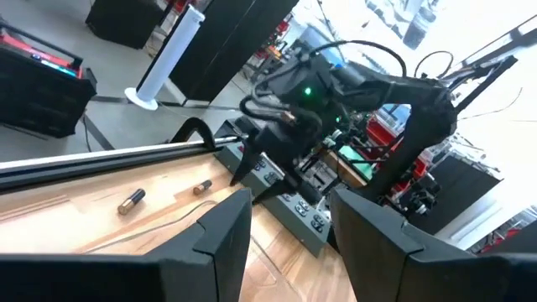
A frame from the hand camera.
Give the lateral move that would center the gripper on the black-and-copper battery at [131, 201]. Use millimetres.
Left by 202 millimetres
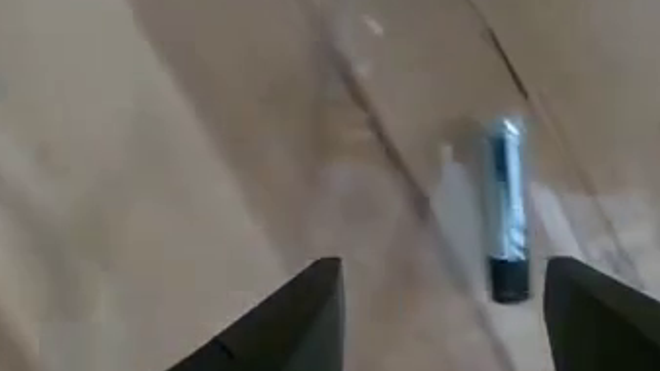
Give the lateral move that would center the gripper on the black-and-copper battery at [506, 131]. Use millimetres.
Right by 16 millimetres
